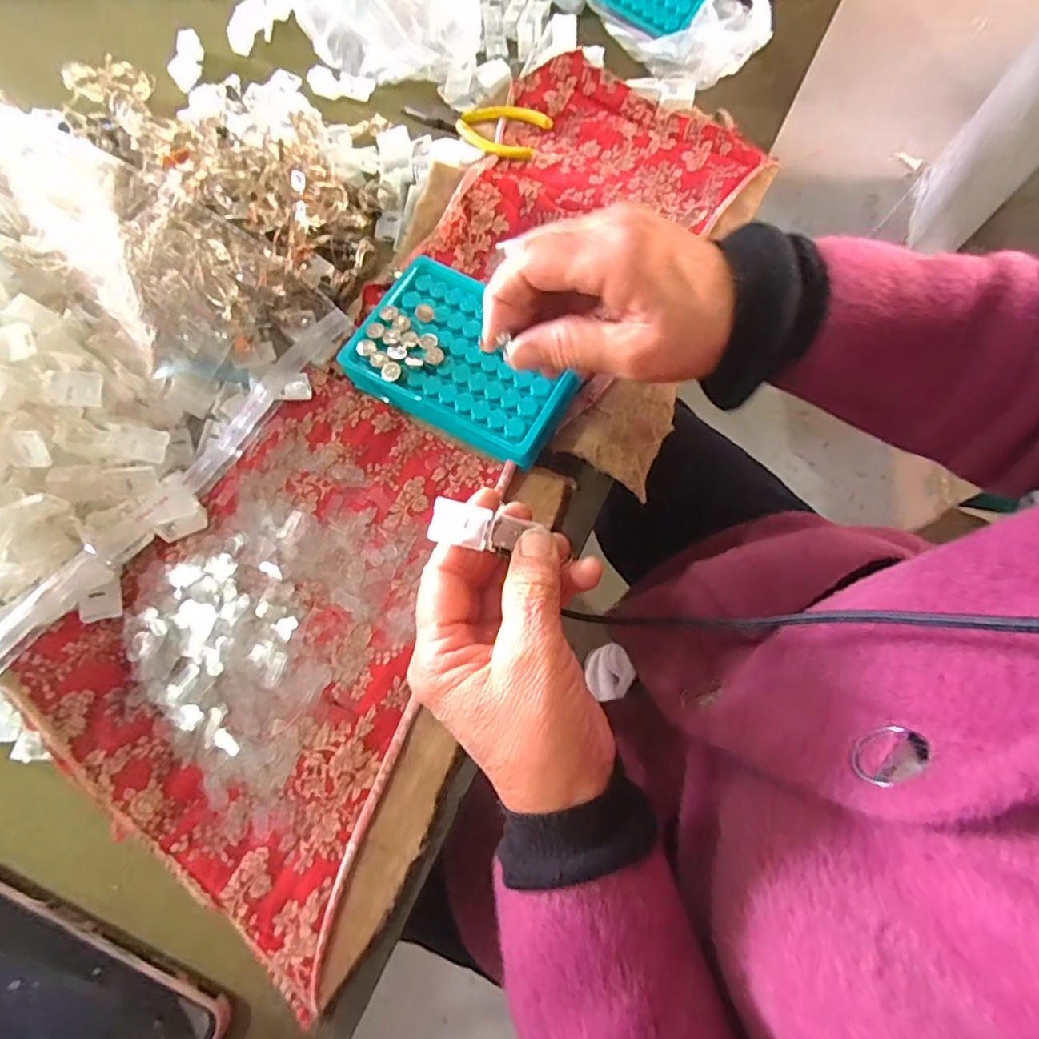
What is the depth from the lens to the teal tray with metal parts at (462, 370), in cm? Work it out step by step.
Edges: (371, 311), (566, 412)
True size across the view ≈ 14.0 cm
Size in the image = √((566 − 371)² + (412 − 311)²) = 220 px
Focal length ≈ 560 px
Depth = focal length × true size / size in the image = 560 × 14.0 / 220 = 35.6 cm
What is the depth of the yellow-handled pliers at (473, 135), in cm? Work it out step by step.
Edges: (403, 112), (553, 126)
True size across the view ≈ 12.3 cm
Size in the image = √((553 − 403)² + (126 − 112)²) = 151 px
Depth = focal length × true size / size in the image = 560 × 12.3 / 151 = 45.6 cm
